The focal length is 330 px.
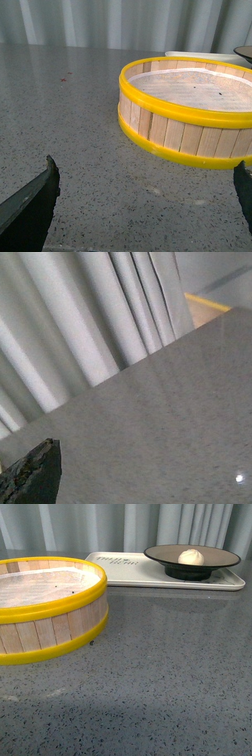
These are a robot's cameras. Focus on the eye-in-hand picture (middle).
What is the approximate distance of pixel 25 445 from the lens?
0.546 meters

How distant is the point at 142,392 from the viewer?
1.778 ft

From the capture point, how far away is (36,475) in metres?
0.086

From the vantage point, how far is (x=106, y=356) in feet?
2.007

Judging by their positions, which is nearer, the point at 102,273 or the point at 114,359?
the point at 102,273

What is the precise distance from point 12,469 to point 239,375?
44.1cm

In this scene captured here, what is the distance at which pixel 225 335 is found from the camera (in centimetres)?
57.6

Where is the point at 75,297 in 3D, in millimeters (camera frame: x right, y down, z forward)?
(-81, -133, 550)

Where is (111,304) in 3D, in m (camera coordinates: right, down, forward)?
(-0.024, -0.128, 0.579)

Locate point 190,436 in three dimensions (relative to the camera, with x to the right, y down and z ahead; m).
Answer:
(0.083, 0.076, 0.422)

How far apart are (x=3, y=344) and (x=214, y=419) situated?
0.350 m

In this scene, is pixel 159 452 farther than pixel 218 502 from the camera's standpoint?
Yes

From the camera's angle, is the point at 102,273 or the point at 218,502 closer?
the point at 218,502

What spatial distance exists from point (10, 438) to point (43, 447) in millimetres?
522

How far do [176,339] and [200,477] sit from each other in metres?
0.339

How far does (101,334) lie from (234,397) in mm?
268

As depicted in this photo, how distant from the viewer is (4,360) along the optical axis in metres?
0.574

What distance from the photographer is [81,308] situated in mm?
560

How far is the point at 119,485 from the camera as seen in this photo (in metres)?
0.401

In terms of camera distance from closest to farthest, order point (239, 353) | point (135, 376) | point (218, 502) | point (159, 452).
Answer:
point (218, 502) → point (159, 452) → point (239, 353) → point (135, 376)

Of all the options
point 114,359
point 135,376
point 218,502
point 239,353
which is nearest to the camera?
point 218,502

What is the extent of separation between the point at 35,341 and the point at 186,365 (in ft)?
0.844

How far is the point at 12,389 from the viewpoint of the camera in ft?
1.936
